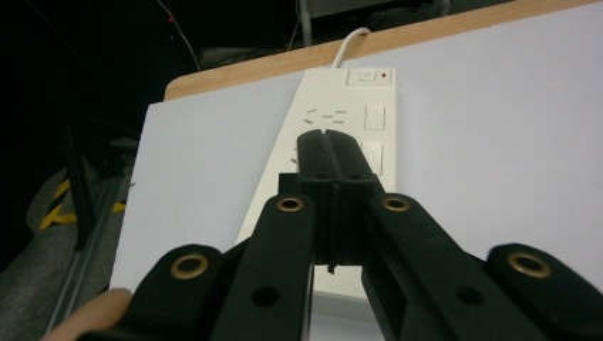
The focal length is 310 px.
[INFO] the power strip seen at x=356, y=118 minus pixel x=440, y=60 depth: -9.2cm
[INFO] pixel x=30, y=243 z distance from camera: 111.1cm
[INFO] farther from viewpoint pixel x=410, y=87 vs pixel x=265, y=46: pixel x=265, y=46
